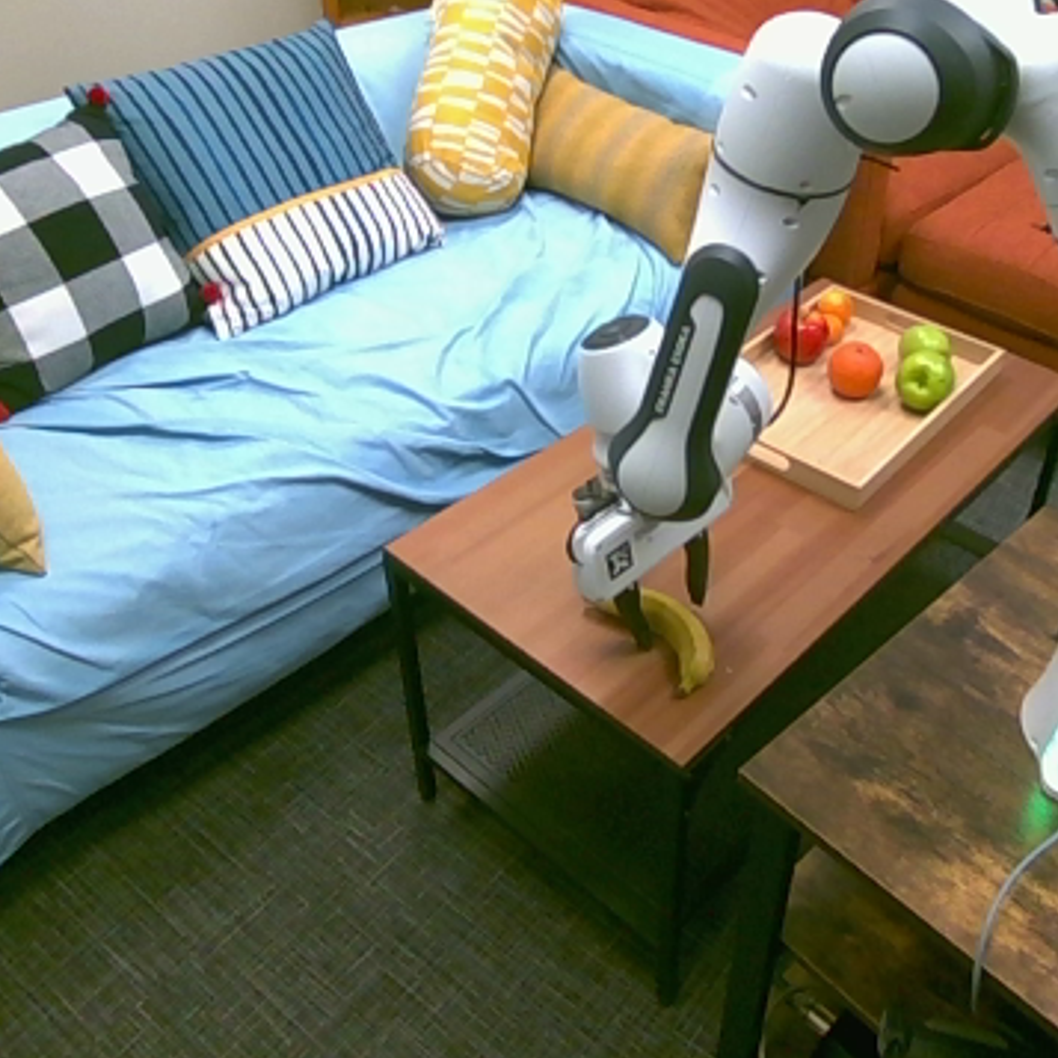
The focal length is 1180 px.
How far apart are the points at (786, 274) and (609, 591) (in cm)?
38.5
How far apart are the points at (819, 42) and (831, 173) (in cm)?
9.6
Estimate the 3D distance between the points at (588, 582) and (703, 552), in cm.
16.1
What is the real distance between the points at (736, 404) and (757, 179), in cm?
21.9
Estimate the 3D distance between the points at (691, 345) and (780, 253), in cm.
9.9
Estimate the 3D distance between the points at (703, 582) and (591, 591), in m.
0.166
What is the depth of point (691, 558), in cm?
123.6
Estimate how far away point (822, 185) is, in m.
0.878
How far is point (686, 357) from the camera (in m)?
0.931
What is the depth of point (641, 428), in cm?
97.5
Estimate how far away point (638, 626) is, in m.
1.190
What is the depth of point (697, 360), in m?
0.929
